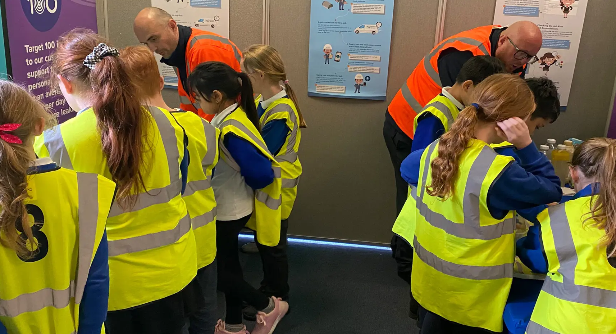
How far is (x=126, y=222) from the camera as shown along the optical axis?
1.35m

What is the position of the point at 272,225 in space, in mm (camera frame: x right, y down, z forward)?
(-165, 267, 2198)

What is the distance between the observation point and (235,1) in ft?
9.80

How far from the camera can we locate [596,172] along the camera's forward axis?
1.35 m

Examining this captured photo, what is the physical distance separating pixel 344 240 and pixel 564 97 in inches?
64.5

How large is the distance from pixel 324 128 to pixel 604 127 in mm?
1691

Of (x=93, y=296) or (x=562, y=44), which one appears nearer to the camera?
(x=93, y=296)

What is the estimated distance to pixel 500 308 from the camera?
1.54 meters

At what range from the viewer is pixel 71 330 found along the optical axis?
1128 mm

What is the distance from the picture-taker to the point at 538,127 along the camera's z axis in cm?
210

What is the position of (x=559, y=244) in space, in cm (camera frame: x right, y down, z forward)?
(69, 21, 131)

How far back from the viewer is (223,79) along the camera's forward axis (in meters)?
1.95

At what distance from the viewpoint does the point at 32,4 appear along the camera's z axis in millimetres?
2269

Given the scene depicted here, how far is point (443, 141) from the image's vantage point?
1.53m

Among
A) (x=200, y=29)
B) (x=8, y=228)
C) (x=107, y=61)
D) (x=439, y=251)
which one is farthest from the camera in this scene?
(x=200, y=29)

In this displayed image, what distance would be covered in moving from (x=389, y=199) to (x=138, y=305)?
6.73 ft

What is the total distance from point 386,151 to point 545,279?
1749 mm

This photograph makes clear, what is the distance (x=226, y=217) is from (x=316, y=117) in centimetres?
124

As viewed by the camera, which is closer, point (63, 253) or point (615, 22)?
point (63, 253)

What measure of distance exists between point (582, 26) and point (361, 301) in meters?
2.01

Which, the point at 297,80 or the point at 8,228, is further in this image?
the point at 297,80

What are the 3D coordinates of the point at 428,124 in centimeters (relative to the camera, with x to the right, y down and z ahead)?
(54, -19, 213)

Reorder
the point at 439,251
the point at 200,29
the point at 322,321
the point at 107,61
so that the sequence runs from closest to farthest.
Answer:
1. the point at 107,61
2. the point at 439,251
3. the point at 322,321
4. the point at 200,29
